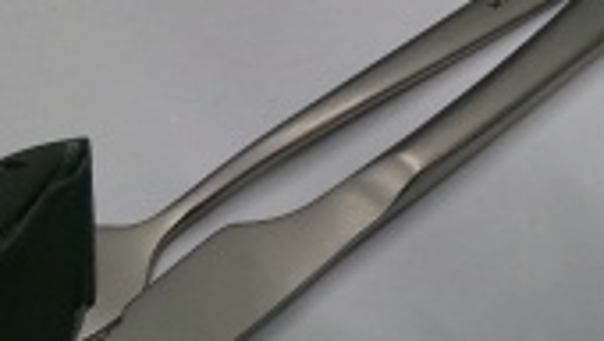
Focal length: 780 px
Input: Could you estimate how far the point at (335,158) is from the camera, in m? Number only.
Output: 0.162
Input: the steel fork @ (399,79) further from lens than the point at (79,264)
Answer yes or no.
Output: yes
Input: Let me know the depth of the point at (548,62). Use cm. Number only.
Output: 16.5
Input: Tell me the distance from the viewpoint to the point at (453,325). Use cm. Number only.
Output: 13.6
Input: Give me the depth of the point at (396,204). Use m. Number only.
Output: 0.151
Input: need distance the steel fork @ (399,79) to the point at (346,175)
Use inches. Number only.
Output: 1.1
